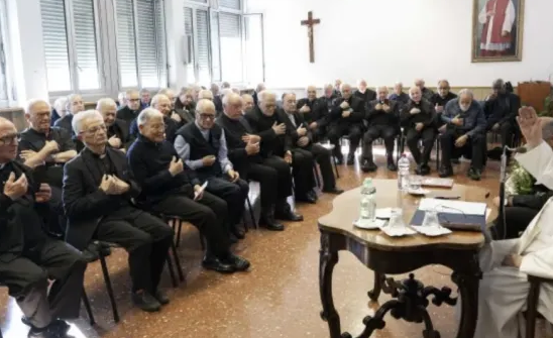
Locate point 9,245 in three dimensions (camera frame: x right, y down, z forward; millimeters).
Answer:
(-1413, 404, 2551)

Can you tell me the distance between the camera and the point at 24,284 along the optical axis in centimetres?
241

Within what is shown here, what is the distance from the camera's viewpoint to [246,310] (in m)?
2.98

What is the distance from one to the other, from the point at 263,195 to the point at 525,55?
6.23m

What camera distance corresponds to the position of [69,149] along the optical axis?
4.35m

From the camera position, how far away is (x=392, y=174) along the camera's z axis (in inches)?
258

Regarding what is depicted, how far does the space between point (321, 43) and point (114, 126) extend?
19.2ft

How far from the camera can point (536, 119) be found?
8.07 ft

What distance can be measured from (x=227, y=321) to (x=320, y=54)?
8.01m

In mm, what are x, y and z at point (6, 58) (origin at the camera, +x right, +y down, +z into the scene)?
(-3320, -1372, 5837)

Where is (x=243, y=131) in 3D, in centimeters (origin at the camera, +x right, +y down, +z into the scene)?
(-32, -37, 464)

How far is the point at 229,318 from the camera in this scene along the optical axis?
2887 mm

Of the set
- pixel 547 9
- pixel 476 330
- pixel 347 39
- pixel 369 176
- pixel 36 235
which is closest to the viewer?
pixel 476 330

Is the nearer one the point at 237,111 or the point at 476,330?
the point at 476,330

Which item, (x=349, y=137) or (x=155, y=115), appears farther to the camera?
(x=349, y=137)

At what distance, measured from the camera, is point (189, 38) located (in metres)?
8.42

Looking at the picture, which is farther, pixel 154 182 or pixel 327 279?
pixel 154 182

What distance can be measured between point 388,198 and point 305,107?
4.73m

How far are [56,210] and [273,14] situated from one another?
7869 millimetres

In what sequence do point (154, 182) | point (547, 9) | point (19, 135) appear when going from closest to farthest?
point (154, 182)
point (19, 135)
point (547, 9)

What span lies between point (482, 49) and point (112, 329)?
7.97 m

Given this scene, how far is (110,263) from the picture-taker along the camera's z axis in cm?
381

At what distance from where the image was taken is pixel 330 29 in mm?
9807
